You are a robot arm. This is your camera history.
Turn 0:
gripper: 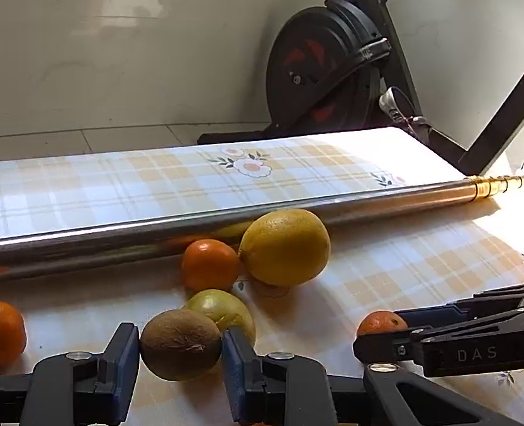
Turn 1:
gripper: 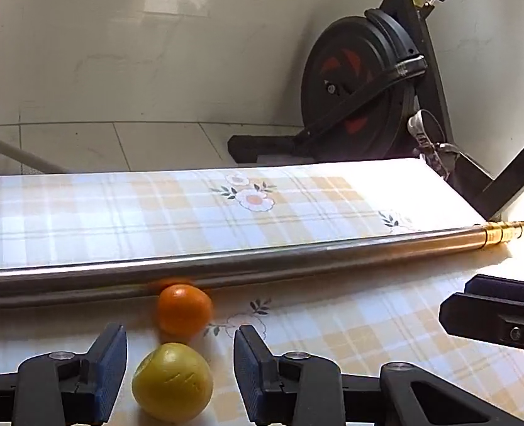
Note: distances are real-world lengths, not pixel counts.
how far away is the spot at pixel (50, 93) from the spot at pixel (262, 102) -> About 0.724 meters.
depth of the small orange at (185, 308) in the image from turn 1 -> About 0.303 meters.
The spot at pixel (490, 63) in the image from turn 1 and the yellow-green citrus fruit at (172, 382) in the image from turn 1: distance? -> About 1.305 meters.
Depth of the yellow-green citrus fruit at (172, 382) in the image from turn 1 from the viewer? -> About 0.244 meters.
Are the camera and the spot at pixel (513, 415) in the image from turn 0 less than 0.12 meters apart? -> No.
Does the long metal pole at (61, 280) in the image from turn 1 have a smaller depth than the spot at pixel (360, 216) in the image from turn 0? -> Yes.
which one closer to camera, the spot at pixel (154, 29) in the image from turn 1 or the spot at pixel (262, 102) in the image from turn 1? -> The spot at pixel (154, 29) in the image from turn 1.
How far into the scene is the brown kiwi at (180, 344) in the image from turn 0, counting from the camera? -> About 0.137 meters.
